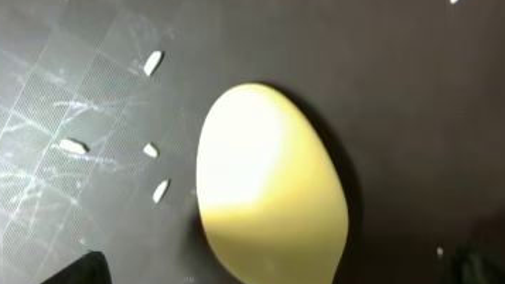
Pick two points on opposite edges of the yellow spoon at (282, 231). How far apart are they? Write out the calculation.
Real size ≈ 3.4 cm
Edge pixels: (207, 233), (347, 230)
Size in the image = sqrt((347 - 207)^2 + (233 - 230)^2) = 140 px
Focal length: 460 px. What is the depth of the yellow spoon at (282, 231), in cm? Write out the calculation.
Distance = focal length * real size / size in the image = 460 * 3.4 / 140 = 11.2 cm
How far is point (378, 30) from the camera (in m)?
0.112
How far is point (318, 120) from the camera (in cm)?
11.4
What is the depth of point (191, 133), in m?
0.116
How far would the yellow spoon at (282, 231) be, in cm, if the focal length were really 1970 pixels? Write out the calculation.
Distance = focal length * real size / size in the image = 1970 * 3.4 / 140 = 47.8 cm
